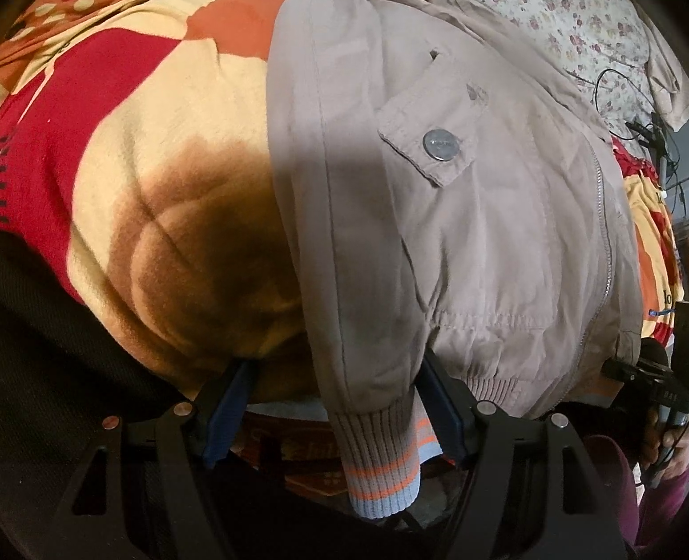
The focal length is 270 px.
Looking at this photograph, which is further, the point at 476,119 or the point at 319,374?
the point at 476,119

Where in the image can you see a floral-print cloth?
(589, 30)

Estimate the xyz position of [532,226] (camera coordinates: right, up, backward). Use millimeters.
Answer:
(102, 29, -121)

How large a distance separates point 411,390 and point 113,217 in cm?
13.6

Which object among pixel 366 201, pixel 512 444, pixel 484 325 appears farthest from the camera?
pixel 484 325

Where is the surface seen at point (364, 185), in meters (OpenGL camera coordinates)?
(0.006, 0.030, -0.082)

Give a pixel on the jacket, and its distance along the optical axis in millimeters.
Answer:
[460,204], 109 millimeters

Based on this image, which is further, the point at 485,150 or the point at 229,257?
the point at 485,150

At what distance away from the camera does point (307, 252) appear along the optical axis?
0.081m

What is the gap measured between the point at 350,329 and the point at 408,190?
0.061 meters

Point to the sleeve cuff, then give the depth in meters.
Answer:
(379,462), 0.087 meters

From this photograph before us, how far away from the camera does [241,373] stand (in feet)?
0.306

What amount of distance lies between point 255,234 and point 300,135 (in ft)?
0.131

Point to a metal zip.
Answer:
[601, 204]

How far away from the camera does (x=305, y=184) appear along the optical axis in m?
0.081

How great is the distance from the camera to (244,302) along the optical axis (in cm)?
9.8

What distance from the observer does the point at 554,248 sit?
123 millimetres

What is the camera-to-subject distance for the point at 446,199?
0.355 feet

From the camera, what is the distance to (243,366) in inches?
3.82

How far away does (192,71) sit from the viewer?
0.299ft

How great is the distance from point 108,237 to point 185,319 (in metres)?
0.049
